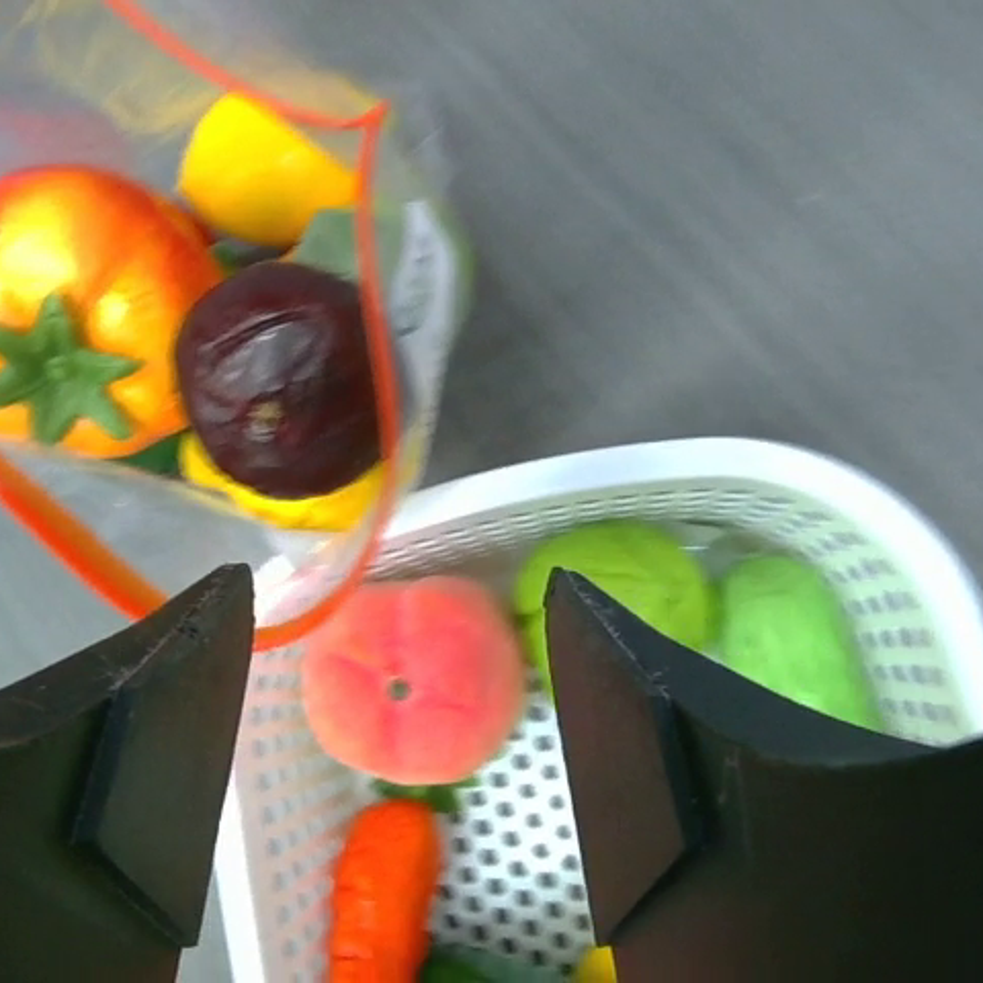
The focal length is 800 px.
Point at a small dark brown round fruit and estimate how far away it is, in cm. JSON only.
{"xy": [277, 388], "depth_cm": 15.3}
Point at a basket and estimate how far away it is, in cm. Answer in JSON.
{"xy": [510, 900], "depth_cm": 31.9}
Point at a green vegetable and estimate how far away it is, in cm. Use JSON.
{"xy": [787, 639], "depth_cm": 26.1}
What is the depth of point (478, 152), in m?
0.347
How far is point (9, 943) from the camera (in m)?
0.065
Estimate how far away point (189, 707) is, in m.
0.105
